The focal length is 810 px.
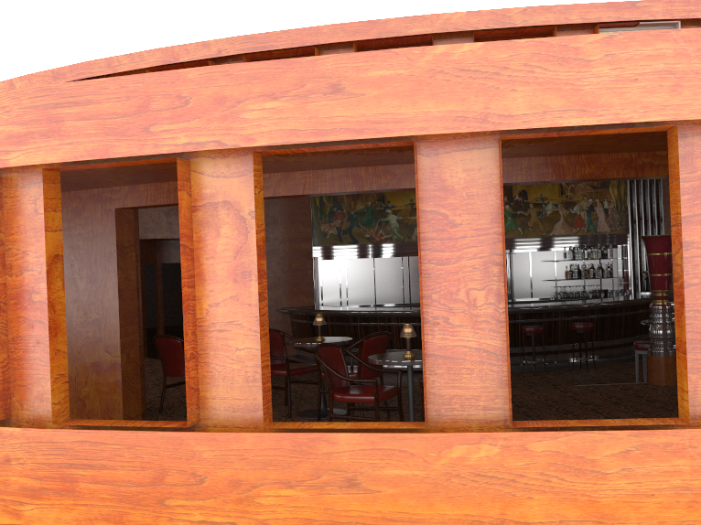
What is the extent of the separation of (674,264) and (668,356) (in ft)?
16.9

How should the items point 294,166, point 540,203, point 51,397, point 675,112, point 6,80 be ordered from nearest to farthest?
point 675,112, point 51,397, point 294,166, point 6,80, point 540,203

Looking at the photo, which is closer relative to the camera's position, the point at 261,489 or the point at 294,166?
the point at 261,489

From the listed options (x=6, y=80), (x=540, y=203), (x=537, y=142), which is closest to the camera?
(x=537, y=142)

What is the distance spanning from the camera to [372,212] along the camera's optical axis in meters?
16.1

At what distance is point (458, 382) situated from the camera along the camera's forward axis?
13.7 ft

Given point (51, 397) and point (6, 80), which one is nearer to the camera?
point (51, 397)

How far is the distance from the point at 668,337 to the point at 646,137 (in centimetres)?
377

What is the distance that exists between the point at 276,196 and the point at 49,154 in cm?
270

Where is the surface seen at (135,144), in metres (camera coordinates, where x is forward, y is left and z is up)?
(4.30, 1.14, 0.63)

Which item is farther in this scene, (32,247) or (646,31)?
(32,247)

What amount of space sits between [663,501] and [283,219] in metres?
12.5

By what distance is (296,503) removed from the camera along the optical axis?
4.12m

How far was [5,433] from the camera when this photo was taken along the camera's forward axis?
4568 mm

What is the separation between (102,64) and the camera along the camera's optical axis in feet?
25.2

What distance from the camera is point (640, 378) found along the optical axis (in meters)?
11.9

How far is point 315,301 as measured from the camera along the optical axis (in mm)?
16232

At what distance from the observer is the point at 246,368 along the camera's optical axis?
4.39m

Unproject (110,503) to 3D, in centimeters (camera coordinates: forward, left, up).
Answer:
(437, 130, -130)

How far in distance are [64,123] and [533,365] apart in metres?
9.55

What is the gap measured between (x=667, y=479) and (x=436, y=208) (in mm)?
1714

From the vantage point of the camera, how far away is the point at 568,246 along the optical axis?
16.1 m

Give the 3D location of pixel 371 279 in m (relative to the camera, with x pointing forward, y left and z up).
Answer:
(16.30, -0.41, -0.34)
